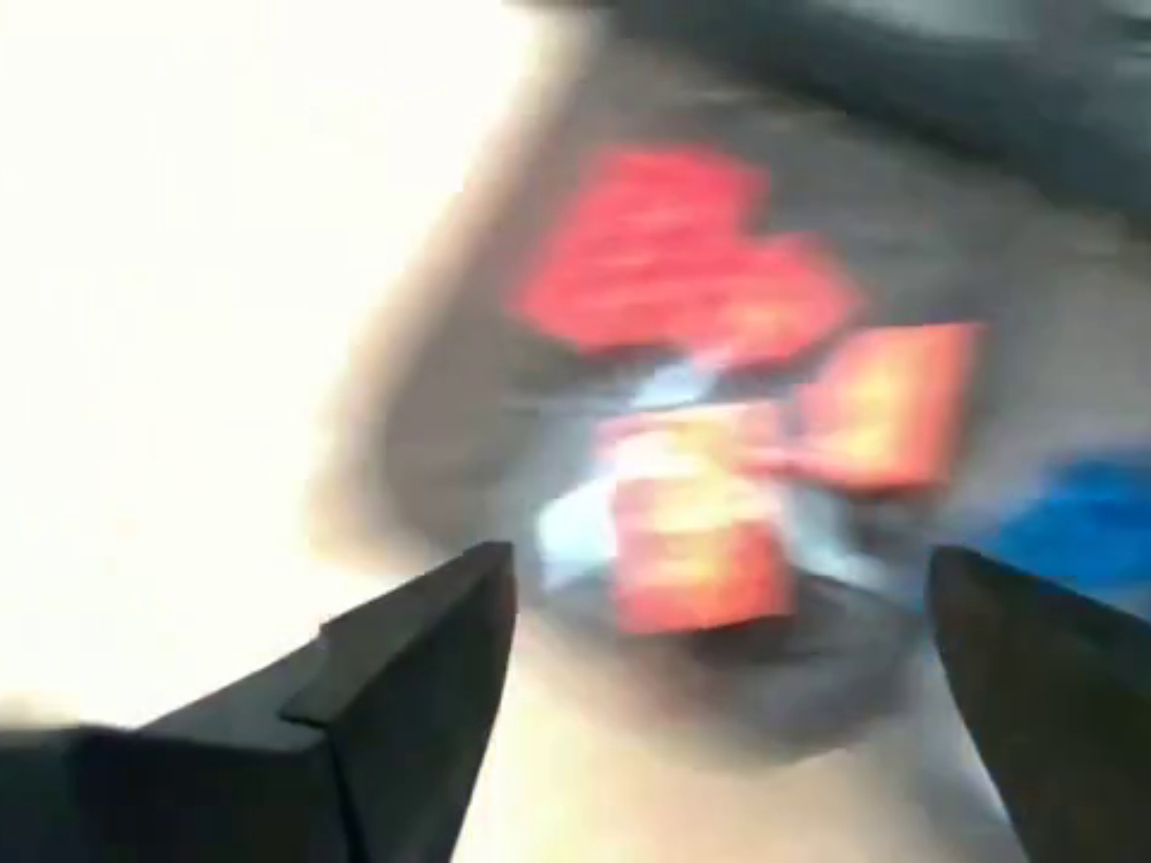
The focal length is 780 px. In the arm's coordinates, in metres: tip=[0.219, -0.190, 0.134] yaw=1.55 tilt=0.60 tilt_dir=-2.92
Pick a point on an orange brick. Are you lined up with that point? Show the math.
Orange brick: at (698, 540)
Spot straight below the gripper: (764, 591)
Error right in the picture ≈ -0.019 m
Error up in the picture ≈ 0.015 m
Picture right, in the arm's axes = (cos(yaw), sin(yaw)) = (cos(1.55), sin(1.55)) = (0.021, 1.000)
Picture up, in the arm's axes = (-sin(yaw), cos(yaw)) = (-1.000, 0.021)
Move = error right × picture right + error up × picture up = -0.019 × (0.021, 1.000) + 0.015 × (-1.000, 0.021) = (-0.015, -0.019) m
Target = tip + move = (0.219, -0.190) + (-0.015, -0.019) = (0.204, -0.209) m
Length of the move = √((-0.015)² + (-0.019)²) = 0.024 m
Lined up (within 0.02 m)? 0.024 ≥ 0.02, so no
